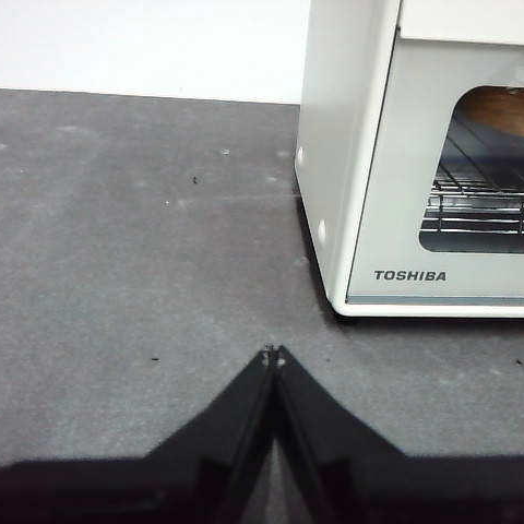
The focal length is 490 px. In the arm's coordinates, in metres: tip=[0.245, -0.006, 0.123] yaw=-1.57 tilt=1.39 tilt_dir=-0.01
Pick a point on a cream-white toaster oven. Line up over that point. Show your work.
Cream-white toaster oven: pixel (409, 144)
Going straight down, the gripper lands: below the picture
Offset right in the picture ≈ 0.061 m
Offset up in the picture ≈ 0.138 m
Picture right, in the arm's axes = (cos(yaw), sin(yaw)) = (cos(-1.57), sin(-1.57)) = (0.001, -1.000)
Picture up, in the arm's axes = (-sin(yaw), cos(yaw)) = (1.000, 0.001)
Move = offset right × picture right + offset up × picture up = 0.061 × (0.001, -1.000) + 0.138 × (1.000, 0.001) = (0.138, -0.061) m
Goal = tip + move = (0.245, -0.006) + (0.138, -0.061) = (0.383, -0.067) m
Length of the move = √(0.138² + (-0.061)²) = 0.151 m
Lined up already (within 0.02 m)? 0.151 ≥ 0.02, so no
